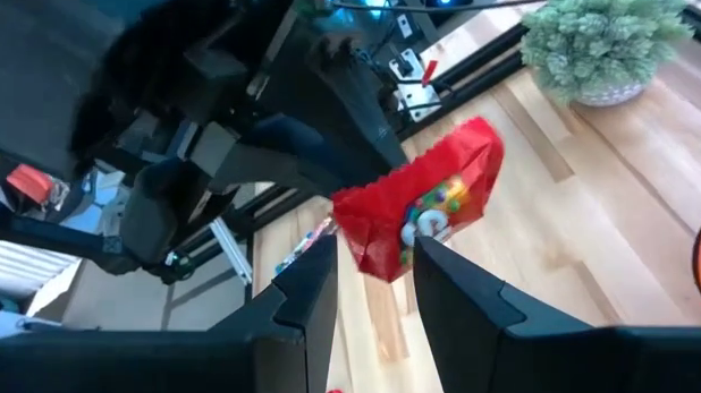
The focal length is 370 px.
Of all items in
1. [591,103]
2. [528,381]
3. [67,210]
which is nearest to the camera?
[528,381]

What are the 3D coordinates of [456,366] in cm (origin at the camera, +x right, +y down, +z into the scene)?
(2.2, 3.5, 7.6)

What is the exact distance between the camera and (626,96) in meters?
0.41

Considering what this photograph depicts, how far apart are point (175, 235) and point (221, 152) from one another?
0.163 ft

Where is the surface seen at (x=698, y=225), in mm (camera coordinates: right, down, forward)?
(324, 28, 342)

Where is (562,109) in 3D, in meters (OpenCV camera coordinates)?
(0.279, -0.115, 0.482)

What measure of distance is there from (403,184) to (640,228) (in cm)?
36.5

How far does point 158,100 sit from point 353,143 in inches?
2.71

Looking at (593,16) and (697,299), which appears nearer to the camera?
(697,299)

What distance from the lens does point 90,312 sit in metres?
3.13

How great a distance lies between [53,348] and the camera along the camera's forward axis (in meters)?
0.04

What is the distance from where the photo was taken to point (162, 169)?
6.09 inches

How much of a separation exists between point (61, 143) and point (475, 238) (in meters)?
0.45

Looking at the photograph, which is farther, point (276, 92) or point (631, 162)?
point (631, 162)

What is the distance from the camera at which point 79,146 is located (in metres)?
0.10

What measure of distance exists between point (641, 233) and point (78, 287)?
174.31 inches

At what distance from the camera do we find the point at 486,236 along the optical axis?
46.1cm

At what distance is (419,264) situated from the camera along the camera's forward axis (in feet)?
0.32

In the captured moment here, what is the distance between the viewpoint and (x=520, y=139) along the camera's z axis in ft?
1.63

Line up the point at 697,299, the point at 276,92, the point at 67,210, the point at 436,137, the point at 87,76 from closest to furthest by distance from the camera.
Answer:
the point at 87,76 < the point at 276,92 < the point at 697,299 < the point at 436,137 < the point at 67,210

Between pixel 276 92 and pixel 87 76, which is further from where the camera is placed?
pixel 276 92

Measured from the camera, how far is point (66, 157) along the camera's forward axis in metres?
0.09
